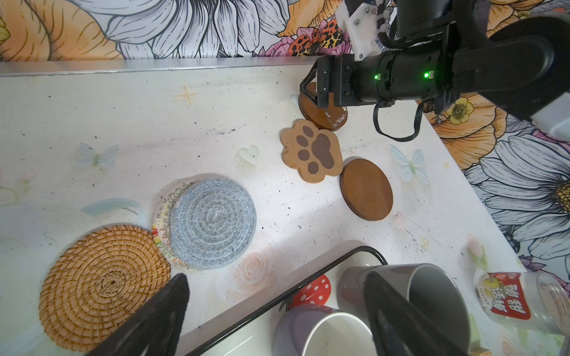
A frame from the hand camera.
Operator: Which way is the brown disc at pixel 365,184 from the fingertips, left or right, and how far, in centimetres? Leave out the unit. Count right as positive.
Robot: 16.5
Operator: Would the hand remain short of the grey-blue round at pixel 212,215 following a 20 cm forward move along its axis? Return a boolean.
Robot: false
Operator: Which is the closer one to the gripper tips, the paw-shaped coaster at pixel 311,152 or the tan woven round at pixel 109,272?
Robot: tan woven round
Operator: Forward distance along the tool axis, fingertips to the brown disc at pixel 365,184, in centimetres? Leave out the unit.
Robot: 25.5
Operator: Sideways, where's the grey-blue round at pixel 212,215 compared to the fingertips, in centimetres? Leave out the unit. Positive means right.
Robot: -8.2
